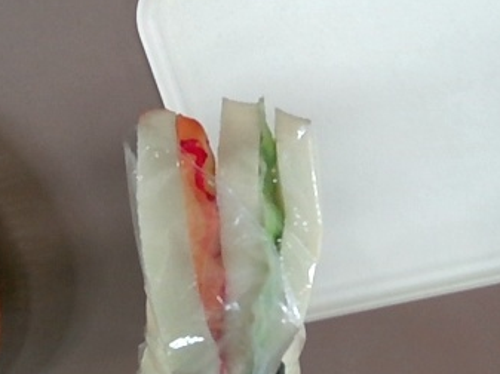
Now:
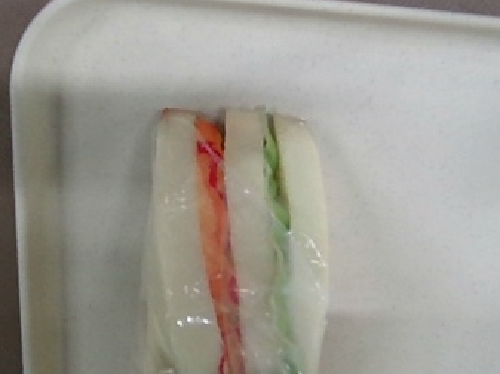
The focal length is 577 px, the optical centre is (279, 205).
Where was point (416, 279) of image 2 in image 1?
[365, 63]
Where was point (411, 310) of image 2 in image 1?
[369, 81]
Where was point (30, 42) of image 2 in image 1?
[139, 11]
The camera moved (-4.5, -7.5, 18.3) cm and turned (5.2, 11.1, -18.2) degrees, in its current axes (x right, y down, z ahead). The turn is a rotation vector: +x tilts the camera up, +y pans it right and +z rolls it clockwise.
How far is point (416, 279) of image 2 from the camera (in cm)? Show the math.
Same point in image 1: (365, 63)
Lens distortion: small
With the camera's turn undone = (365, 63) rotated by (-5.2, -11.1, 18.2) degrees = (284, 134)
Disparity in y = 134 - 279 = -145 px
Pixels from centre = 134 - 205 = -71 px
Depth = (focal length × move down - pixels from centre × move ahead) / disparity = (577 × (-7.5) - (-71) × 18.3) / (-145) = (-4327.5 - (-1299.3)) / (-145) = -3028.2 / (-145) = 20.9 cm
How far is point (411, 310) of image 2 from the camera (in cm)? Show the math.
Same point in image 1: (369, 81)
Lens distortion: small
With the camera's turn undone = (369, 81) rotated by (-5.2, -11.1, 18.2) degrees = (283, 152)
Disparity in y = 152 - 310 = -158 px
Pixels from centre = 152 - 205 = -53 px
Depth = (focal length × move down - pixels from centre × move ahead) / disparity = (577 × (-7.5) - (-53) × 18.3) / (-158) = (-4327.5 - (-969.9)) / (-158) = -3357.6 / (-158) = 21.3 cm
